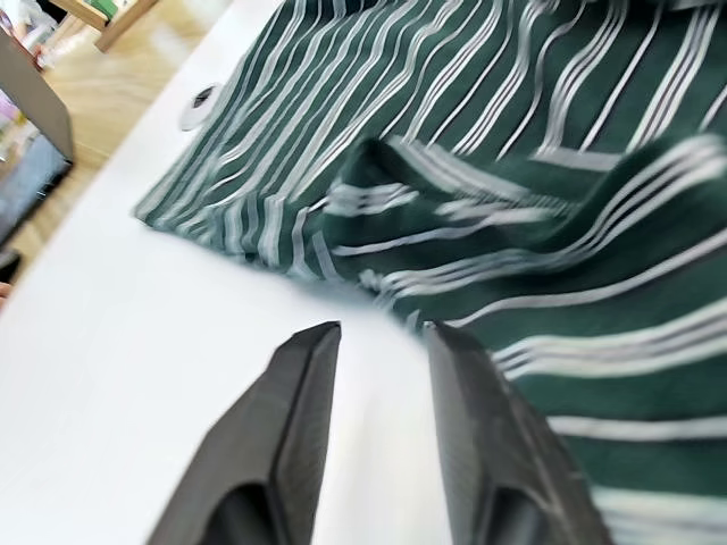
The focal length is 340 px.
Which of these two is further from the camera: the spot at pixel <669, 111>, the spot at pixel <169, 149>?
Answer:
The spot at pixel <169, 149> is the more distant one.
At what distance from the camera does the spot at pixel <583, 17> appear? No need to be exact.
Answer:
About 14 cm from the camera.
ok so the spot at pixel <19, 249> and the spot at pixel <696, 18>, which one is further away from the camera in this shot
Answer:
Probably the spot at pixel <19, 249>.
